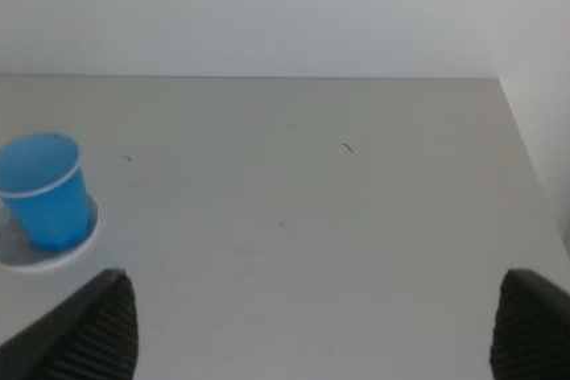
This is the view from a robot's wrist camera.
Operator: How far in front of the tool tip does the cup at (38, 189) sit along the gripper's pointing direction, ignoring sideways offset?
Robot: around 11.0 inches
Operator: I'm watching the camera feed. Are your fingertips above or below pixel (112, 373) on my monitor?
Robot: above
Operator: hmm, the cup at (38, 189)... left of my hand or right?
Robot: left
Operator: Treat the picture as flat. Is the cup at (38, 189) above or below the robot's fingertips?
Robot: above
